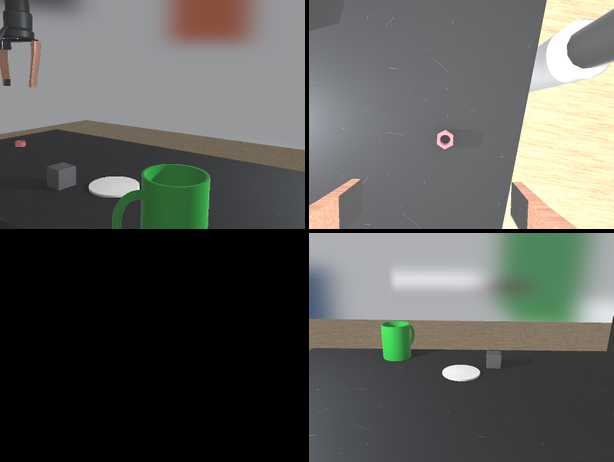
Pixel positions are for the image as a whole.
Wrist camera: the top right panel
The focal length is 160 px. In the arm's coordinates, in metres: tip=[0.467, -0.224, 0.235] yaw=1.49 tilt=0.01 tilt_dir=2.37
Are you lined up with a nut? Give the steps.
Nut: pixel (443, 144)
Going straight down, the gripper lands at: (445, 141)
Error right in the image ≈ -0.003 m
Error up in the image ≈ -0.003 m
Image right, in the arm's axes = (cos(yaw), sin(yaw)) = (cos(1.49), sin(1.49)) = (0.081, 0.997)
Image up, in the arm's axes = (-sin(yaw), cos(yaw)) = (-0.997, 0.081)
Move = error right × image right + error up × image up = -0.003 × (0.081, 0.997) + (-0.003) × (-0.997, 0.081) = (0.003, -0.003) m
Goal = tip + move = (0.467, -0.224) + (0.003, -0.003) = (0.470, -0.227) m
Length of the move = √(0.003² + (-0.003)²) = 0.004 m
Lined up (within 0.02 m)? 0.004 < 0.02, so yes
